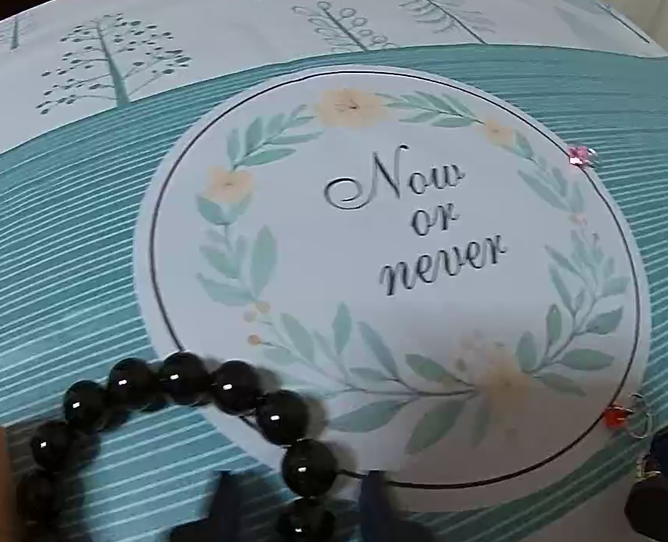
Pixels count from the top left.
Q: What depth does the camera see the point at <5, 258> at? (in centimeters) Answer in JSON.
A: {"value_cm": 15.5}
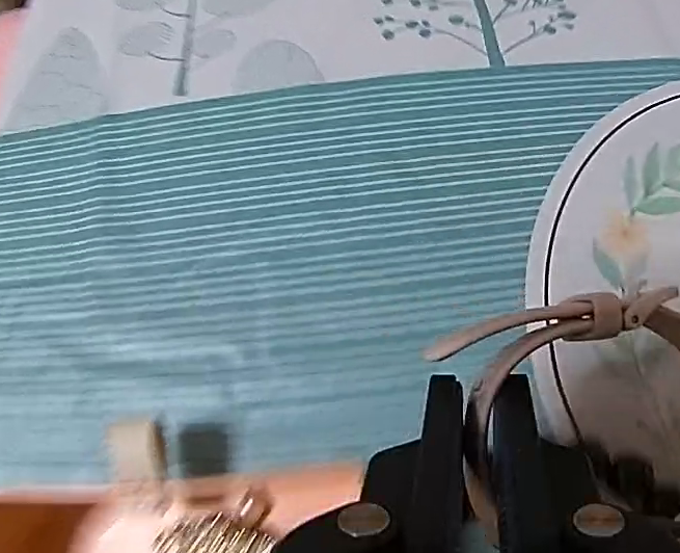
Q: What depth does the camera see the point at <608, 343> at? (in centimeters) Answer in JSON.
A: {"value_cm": 19.6}
